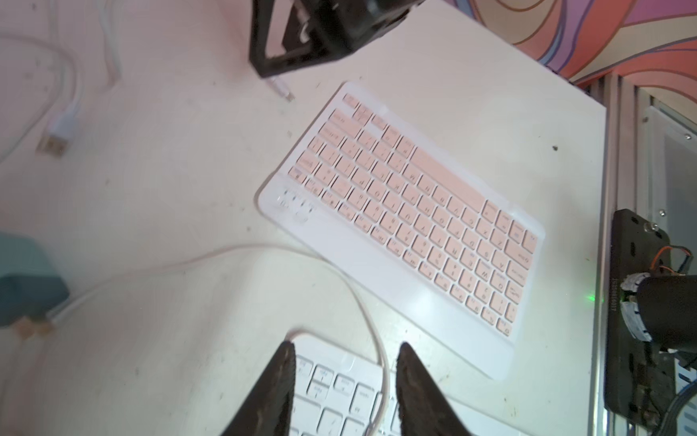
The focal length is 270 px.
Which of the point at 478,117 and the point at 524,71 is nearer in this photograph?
the point at 478,117

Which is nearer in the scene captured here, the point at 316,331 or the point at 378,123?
the point at 316,331

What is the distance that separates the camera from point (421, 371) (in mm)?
80

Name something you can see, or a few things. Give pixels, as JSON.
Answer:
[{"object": "thin white cable", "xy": [383, 360]}]

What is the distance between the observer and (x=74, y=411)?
157 mm

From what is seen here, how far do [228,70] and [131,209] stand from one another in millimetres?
133

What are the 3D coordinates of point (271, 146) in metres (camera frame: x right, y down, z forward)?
(-0.066, -0.057, 0.224)

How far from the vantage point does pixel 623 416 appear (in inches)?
9.93

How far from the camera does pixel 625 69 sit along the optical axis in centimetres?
37.9

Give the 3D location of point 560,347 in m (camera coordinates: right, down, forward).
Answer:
(0.196, 0.112, 0.256)

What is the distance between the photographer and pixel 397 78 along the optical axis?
27.4 cm

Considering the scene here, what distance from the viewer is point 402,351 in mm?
91

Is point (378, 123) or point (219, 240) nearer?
point (219, 240)

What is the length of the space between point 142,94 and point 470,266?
1.009ft

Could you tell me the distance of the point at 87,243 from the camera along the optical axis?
0.577ft

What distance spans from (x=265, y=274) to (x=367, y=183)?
4.37 inches

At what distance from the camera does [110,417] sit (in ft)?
0.528

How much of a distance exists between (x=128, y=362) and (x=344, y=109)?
0.241 metres
